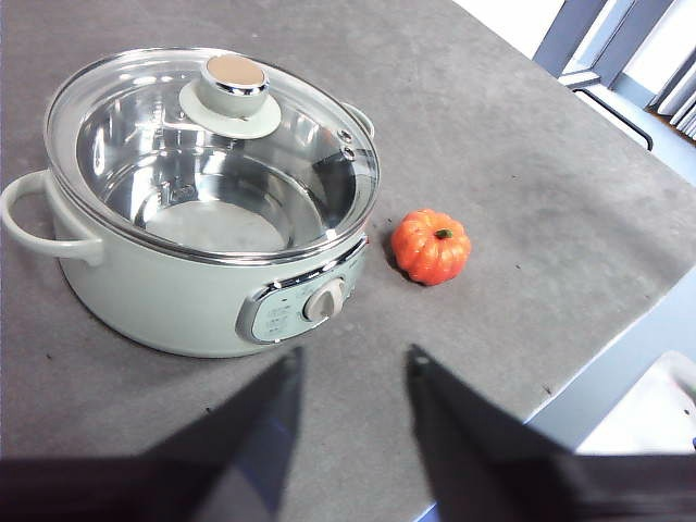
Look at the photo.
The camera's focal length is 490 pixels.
Is the robot's gripper left of the orange pumpkin in this frame? True or false?
=> True
Seen from the wrist camera, is moving the orange pumpkin toward the lid a move to the right or to the left?
=> left
Assuming the gripper does not move, does the pot @ (209, 182) need to slide leftward to line up with it? True or false?
=> False
To reach the lid in this image, which way should the orange pumpkin go vertically?
=> up
